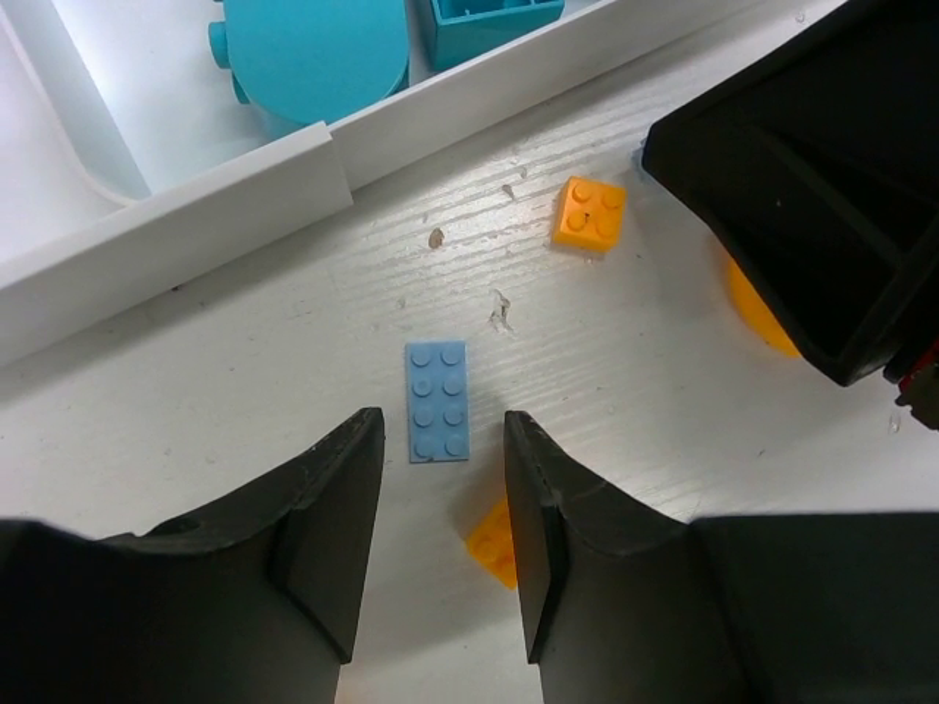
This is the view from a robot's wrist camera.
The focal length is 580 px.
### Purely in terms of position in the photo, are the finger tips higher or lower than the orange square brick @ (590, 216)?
lower

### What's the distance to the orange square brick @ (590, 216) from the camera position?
approx. 15.2 cm

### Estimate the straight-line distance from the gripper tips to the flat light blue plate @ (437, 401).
approx. 0.9 cm

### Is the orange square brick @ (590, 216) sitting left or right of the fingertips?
right

